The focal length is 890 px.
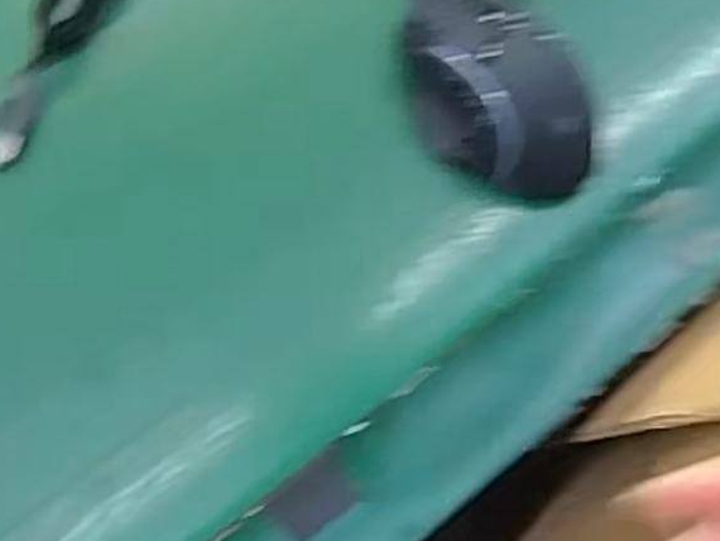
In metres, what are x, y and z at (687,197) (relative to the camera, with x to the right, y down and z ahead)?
(0.143, -0.031, 0.433)

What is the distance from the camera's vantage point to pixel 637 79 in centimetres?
112.3

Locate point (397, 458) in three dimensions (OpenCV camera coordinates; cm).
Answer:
(1.4, 7.6, 36.0)

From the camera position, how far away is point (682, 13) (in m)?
1.07

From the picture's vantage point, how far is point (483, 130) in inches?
16.16

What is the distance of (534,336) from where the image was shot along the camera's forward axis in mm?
379

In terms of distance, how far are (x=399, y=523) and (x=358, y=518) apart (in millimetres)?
17

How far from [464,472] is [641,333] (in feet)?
0.30

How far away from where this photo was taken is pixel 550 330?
1.245ft

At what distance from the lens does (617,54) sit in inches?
44.07

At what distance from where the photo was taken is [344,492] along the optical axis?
352 millimetres

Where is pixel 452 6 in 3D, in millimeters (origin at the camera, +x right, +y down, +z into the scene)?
(40, -120, 433)

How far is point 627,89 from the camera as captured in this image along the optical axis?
1.14 m

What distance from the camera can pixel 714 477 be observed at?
24.0cm
